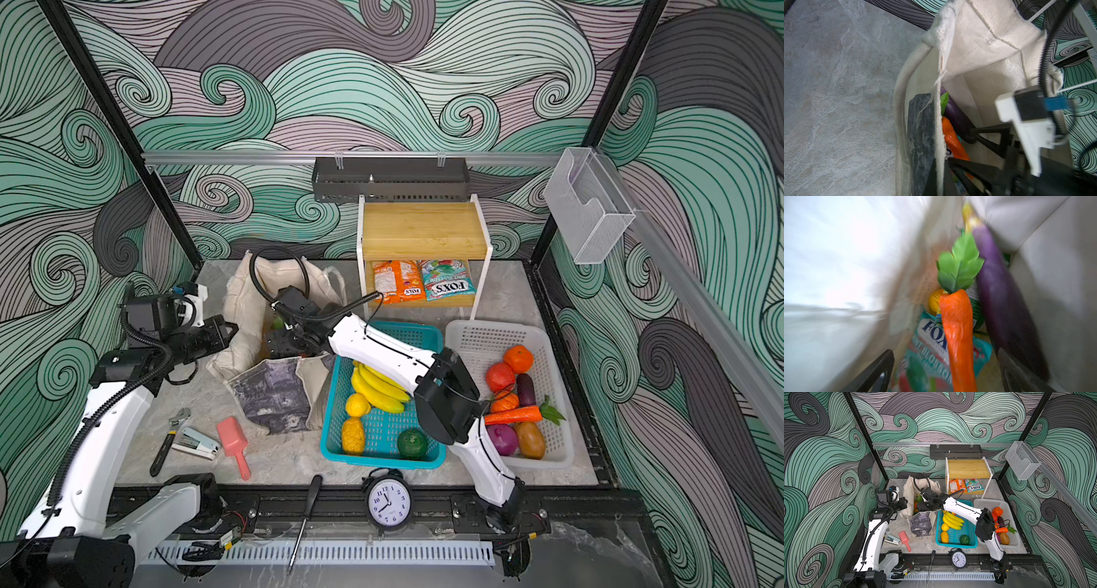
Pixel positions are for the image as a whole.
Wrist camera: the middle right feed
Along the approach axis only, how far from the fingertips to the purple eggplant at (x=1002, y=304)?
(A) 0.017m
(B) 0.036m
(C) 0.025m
B
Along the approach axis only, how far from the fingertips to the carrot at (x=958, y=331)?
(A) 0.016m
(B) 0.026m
B
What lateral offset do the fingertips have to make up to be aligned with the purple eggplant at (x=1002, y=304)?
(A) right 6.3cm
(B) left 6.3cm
A
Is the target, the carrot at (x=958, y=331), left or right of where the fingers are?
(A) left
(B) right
B
